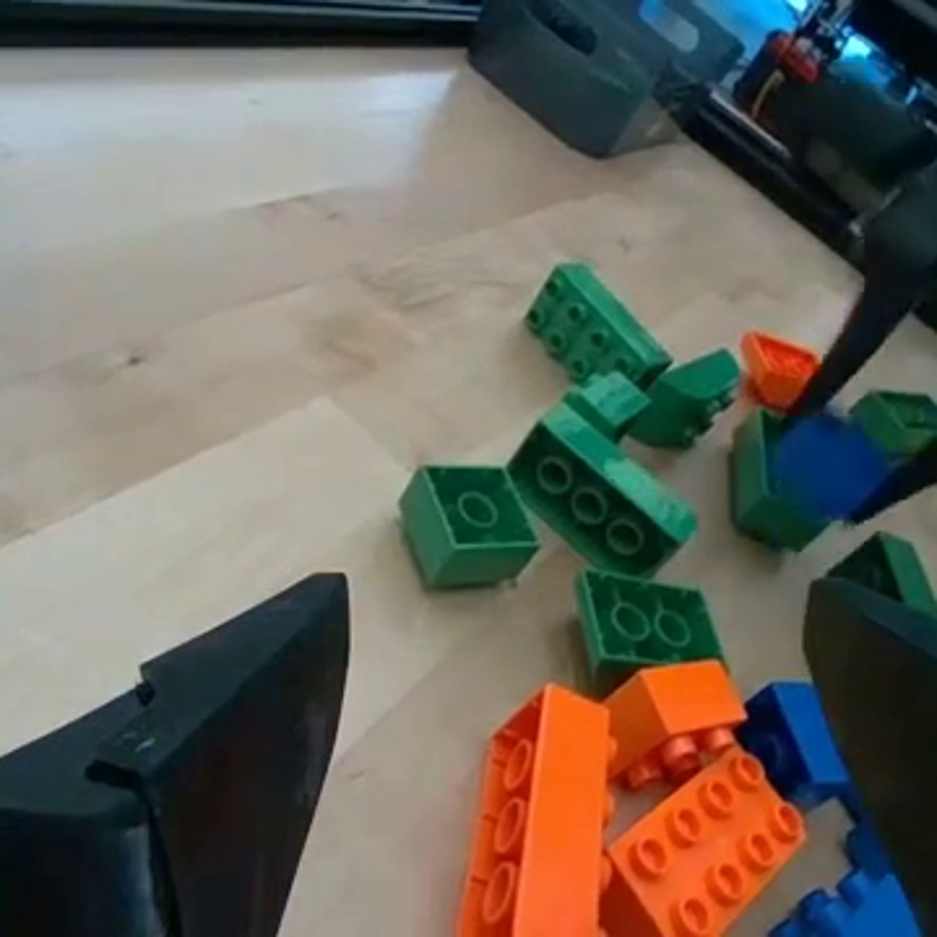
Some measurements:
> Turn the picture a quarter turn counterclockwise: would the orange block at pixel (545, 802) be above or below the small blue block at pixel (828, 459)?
below
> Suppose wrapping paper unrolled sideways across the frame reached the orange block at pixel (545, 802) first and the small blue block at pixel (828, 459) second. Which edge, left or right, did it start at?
left
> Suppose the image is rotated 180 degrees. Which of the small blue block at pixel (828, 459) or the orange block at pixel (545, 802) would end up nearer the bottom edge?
the small blue block
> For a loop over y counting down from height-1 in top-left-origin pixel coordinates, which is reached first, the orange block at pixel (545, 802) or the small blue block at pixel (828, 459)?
the orange block
